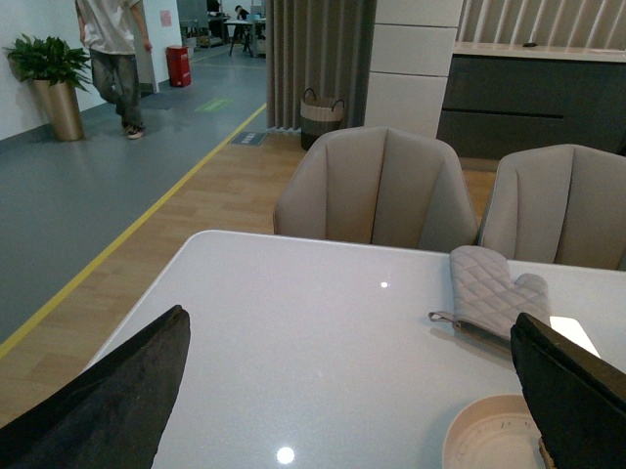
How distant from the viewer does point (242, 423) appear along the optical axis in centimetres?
44.7

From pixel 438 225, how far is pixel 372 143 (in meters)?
0.239

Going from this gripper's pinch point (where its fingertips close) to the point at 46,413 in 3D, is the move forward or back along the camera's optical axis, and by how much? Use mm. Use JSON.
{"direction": "back", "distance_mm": 38}

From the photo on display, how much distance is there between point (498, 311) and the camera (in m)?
0.578

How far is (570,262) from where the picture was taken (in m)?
0.898

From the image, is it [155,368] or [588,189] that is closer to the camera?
[155,368]

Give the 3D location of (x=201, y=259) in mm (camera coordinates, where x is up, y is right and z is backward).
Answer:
(-37, -214, -749)

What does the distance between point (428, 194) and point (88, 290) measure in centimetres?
154.1

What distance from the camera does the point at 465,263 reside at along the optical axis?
688 mm

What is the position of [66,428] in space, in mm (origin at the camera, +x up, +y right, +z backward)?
(-30, -39, -61)

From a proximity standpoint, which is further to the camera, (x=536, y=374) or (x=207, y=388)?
(x=207, y=388)

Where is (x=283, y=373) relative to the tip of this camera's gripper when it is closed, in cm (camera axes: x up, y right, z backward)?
(-15.4, -4.8, -41.1)

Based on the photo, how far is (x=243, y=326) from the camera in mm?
591

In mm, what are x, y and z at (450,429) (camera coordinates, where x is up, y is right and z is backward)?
(-199, 145, -407)

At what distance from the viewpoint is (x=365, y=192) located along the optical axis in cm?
91.2

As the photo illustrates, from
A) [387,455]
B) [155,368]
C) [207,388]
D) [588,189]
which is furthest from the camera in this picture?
[588,189]

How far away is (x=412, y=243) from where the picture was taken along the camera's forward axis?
3.076 feet

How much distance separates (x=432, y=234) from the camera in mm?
900

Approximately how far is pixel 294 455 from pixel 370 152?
652mm

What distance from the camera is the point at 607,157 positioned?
82.8cm

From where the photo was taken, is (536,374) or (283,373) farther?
(283,373)

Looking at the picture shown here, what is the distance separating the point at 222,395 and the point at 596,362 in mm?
466

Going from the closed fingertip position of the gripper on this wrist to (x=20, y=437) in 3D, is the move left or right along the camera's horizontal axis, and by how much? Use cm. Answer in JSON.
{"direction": "left", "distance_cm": 5.3}

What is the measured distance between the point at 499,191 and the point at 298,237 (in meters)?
0.445

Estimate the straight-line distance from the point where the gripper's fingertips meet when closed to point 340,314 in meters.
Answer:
0.527

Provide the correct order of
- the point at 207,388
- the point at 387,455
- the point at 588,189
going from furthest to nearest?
the point at 588,189 > the point at 207,388 > the point at 387,455
